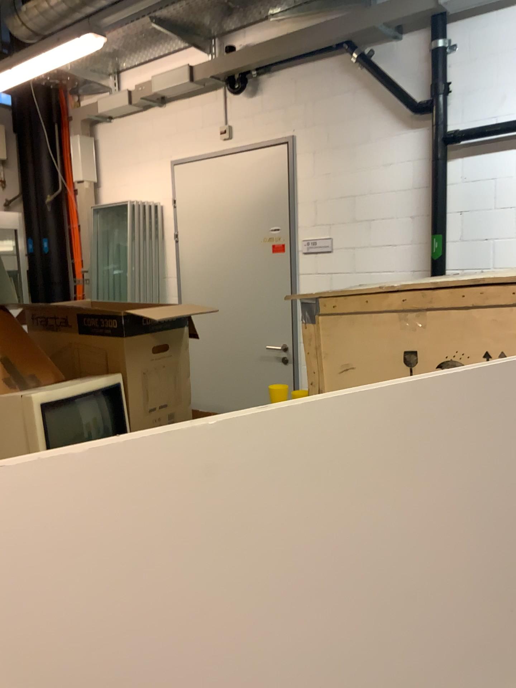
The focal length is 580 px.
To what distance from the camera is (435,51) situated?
297cm

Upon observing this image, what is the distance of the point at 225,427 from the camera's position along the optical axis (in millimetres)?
743

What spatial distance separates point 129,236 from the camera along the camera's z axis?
443 centimetres

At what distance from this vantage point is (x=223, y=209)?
400 cm

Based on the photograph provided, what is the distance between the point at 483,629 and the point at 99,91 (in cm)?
453

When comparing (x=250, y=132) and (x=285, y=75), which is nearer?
(x=285, y=75)

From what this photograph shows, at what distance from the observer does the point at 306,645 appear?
0.81 meters

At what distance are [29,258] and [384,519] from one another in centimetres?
413

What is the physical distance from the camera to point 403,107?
3.11 meters

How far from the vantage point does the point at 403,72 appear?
312 cm

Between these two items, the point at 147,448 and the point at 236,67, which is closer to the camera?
the point at 147,448

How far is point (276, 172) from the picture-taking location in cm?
368

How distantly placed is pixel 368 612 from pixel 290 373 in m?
2.75

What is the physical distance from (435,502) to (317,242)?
2740mm

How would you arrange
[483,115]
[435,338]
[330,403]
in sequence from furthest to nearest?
[483,115] → [435,338] → [330,403]

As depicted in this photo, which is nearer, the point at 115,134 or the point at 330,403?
the point at 330,403

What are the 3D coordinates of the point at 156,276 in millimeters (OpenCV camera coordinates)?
(-766, -452, 4363)

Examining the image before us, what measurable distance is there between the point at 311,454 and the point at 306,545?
0.42 feet

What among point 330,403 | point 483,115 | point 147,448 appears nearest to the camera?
point 147,448

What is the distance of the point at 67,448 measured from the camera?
2.12 feet

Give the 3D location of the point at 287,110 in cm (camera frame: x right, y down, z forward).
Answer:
(19, -141, 358)

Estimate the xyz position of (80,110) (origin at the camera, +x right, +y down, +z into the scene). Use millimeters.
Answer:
(-1455, -1867, 4750)

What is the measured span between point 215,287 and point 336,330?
2.52m
